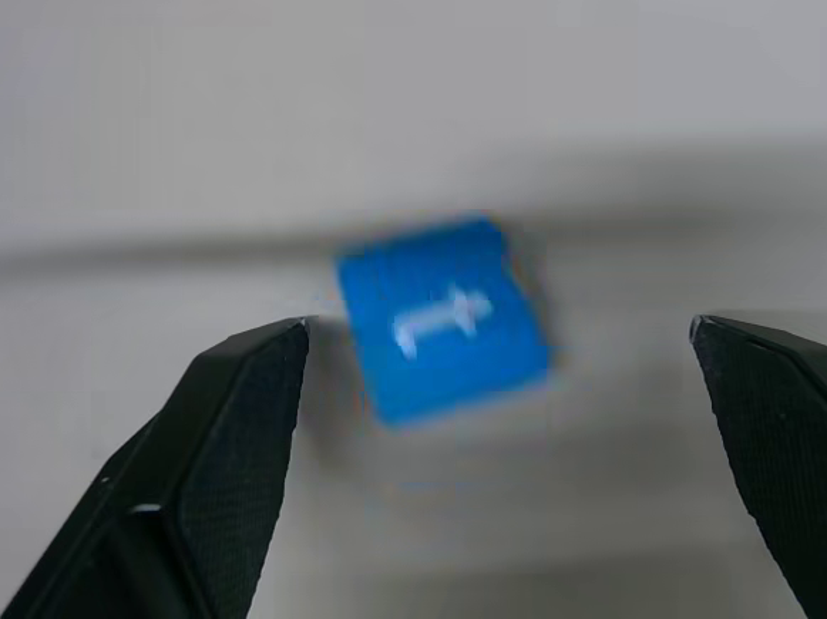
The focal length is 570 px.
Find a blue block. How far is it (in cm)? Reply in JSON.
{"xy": [447, 333], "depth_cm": 9.2}
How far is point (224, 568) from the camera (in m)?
0.07
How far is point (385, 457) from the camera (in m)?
0.10
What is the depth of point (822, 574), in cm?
6.7
